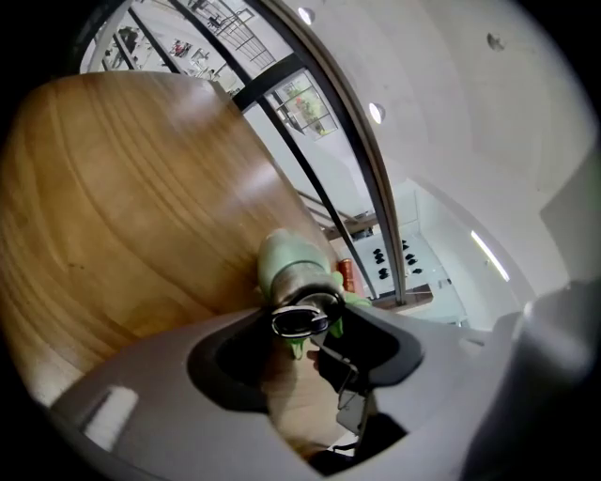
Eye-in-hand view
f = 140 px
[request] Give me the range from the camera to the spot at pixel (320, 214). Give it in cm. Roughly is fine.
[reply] Maybe 216 centimeters.
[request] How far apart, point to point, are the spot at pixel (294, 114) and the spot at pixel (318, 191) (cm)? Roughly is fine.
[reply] Best guess: 619 centimeters.
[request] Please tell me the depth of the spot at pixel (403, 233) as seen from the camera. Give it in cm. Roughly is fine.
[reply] Roughly 336 centimeters.
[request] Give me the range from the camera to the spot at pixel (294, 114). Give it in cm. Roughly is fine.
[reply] Close to 444 centimeters.
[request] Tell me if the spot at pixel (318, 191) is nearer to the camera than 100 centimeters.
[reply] yes
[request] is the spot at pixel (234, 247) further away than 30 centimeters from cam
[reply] no
